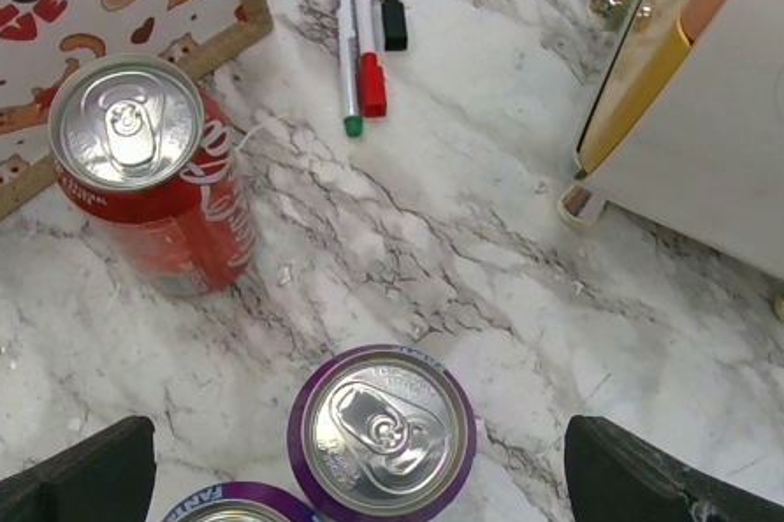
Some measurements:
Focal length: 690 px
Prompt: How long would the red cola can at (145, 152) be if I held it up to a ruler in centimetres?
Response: 10.9 cm

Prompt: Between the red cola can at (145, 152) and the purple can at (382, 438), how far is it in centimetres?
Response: 12.9 cm

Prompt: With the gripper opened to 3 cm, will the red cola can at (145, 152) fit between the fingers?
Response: no

